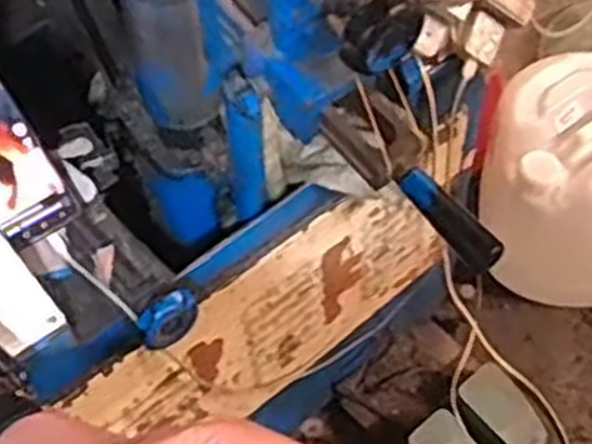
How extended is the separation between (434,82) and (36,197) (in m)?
0.405

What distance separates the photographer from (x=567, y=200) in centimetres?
126.4

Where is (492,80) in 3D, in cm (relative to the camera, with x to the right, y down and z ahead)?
(34.2, -24.5, 154.9)

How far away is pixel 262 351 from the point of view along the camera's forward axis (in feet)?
3.436

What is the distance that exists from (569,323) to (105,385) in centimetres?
85.8

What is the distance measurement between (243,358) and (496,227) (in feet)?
1.730

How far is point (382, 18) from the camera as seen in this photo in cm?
53.2

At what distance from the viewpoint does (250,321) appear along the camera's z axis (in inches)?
38.82

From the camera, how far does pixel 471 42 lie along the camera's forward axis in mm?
940

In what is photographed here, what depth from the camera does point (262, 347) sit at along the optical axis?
3.411 feet

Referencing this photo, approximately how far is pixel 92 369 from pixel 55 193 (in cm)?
16.2

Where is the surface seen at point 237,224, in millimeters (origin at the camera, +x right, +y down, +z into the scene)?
(-54, 2, 949)

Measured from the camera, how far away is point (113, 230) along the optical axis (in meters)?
0.902

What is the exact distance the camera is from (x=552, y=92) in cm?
132.2

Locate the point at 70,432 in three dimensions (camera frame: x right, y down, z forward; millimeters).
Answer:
(-140, 135, 617)

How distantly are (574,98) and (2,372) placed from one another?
926mm

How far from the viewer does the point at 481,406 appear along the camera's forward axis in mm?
1288
